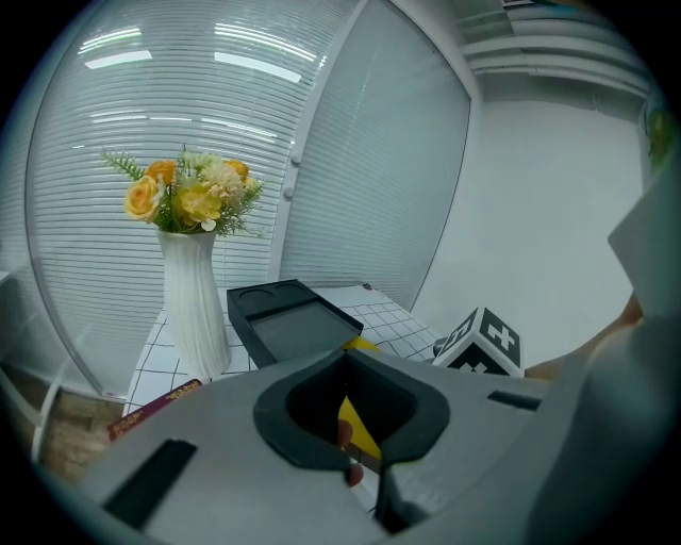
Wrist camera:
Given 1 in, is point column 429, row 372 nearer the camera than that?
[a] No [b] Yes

[a]

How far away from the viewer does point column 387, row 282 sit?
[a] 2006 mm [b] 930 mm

[b]

